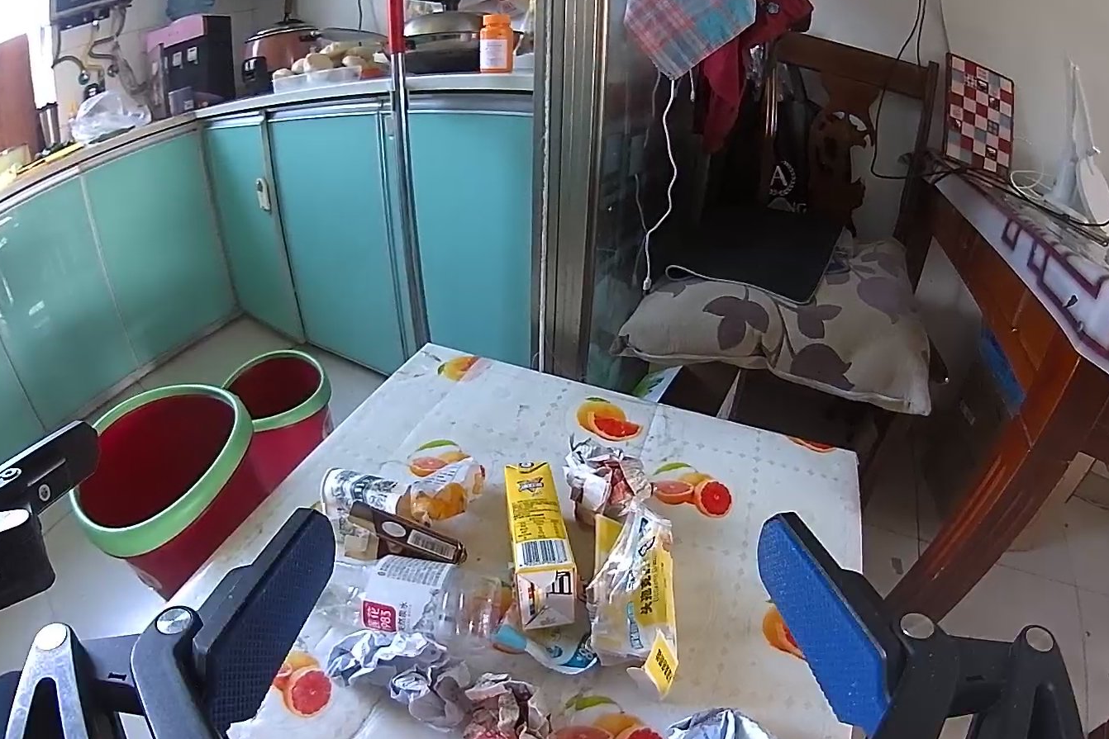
<question>please estimate depth for the yellow carton seen at (544, 564)
Report lengths in m. A rough figure will do.</question>
<answer>About 0.30 meters</answer>
<question>Could you tell me whether the yellow carton seen at (544, 564) would fit into a gap 0.02 meters wide? Yes or no?</question>
<answer>No</answer>
